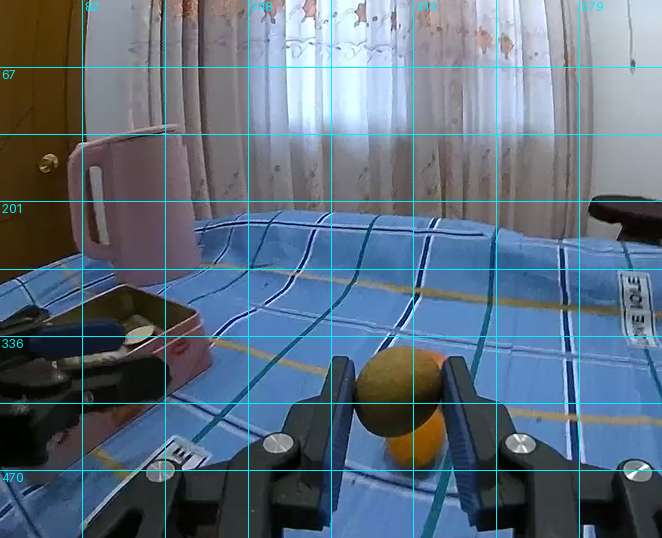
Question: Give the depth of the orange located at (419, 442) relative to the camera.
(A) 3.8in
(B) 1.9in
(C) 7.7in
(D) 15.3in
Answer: (C) 7.7in

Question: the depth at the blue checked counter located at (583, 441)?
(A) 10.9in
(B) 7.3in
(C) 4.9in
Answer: (B) 7.3in

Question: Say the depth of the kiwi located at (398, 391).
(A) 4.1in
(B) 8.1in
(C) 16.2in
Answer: (A) 4.1in

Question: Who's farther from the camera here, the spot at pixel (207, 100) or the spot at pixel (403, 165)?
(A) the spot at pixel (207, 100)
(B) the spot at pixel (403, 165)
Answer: (B) the spot at pixel (403, 165)

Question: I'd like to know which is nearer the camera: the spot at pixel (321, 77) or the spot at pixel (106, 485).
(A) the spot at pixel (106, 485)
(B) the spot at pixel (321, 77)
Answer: (A) the spot at pixel (106, 485)

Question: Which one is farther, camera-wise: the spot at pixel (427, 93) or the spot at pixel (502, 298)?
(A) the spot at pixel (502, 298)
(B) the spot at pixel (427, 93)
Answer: (B) the spot at pixel (427, 93)

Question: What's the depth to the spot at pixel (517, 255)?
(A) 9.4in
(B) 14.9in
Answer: (B) 14.9in

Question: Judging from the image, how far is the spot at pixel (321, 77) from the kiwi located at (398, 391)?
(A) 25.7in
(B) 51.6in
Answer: (B) 51.6in

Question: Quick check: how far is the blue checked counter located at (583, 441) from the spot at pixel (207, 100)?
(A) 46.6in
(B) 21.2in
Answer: (A) 46.6in

